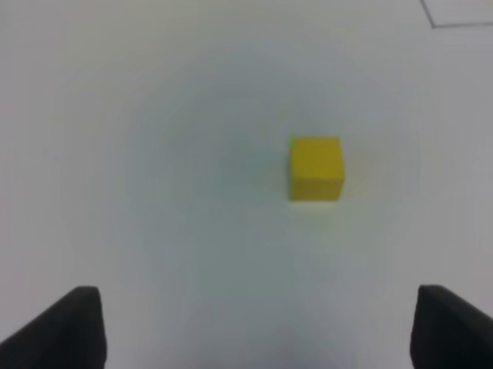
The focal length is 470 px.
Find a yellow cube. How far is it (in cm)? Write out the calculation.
Pixel: (316, 168)
Edges: (316, 137), (316, 201)
Size in the image = 201 − 137 = 64 px
True size ≈ 5.2 cm
Distance from the camera = focal length × true size / size in the image = 470 × 5.2 / 64 = 38.2 cm
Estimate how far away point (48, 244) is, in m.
0.373
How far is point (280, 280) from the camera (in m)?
0.355
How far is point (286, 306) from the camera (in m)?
0.345
